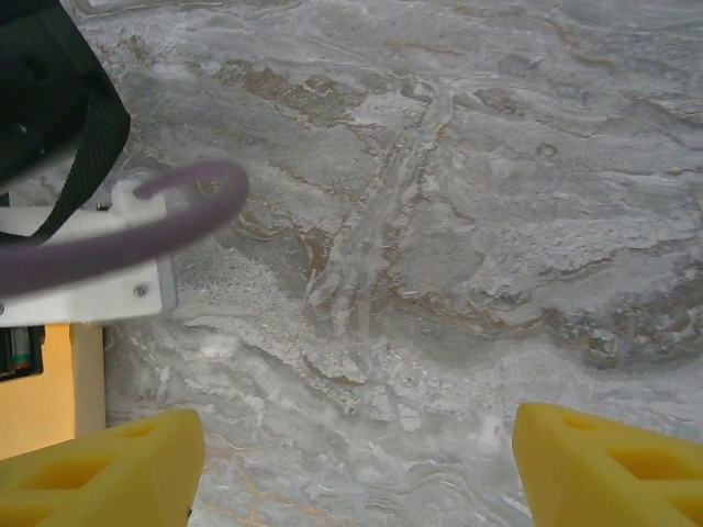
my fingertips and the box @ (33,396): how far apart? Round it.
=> approx. 23 cm
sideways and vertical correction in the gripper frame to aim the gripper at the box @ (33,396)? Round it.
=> 18 cm left; 9 cm down
